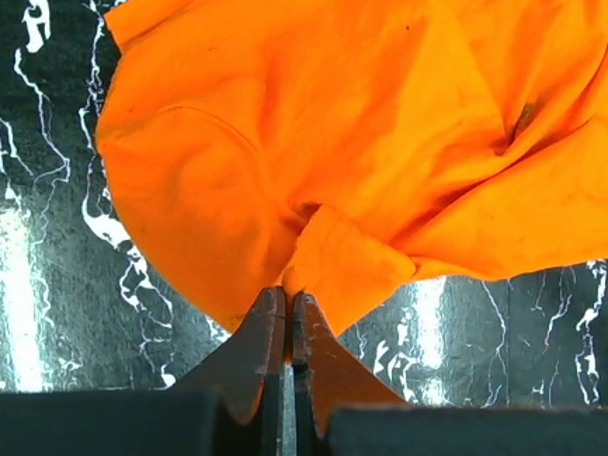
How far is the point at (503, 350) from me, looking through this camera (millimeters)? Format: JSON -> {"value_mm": 402}
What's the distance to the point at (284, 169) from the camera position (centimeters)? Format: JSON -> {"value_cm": 29.6}
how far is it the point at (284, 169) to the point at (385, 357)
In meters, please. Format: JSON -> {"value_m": 0.157}
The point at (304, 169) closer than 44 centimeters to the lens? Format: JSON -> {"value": true}
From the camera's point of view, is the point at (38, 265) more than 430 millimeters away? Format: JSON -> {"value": false}
